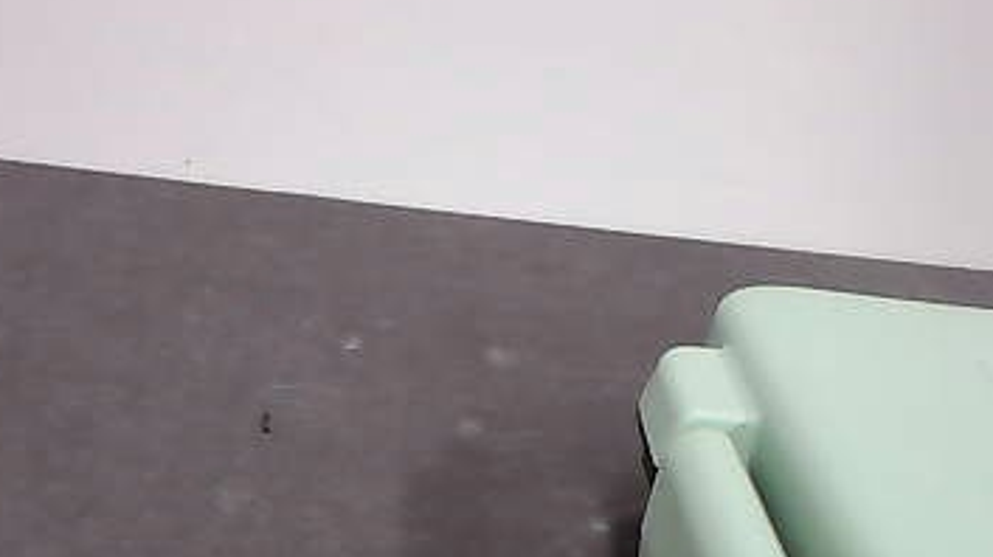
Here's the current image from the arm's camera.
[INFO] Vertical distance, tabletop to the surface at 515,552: 0 millimetres.
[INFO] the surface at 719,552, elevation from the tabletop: 67 millimetres.
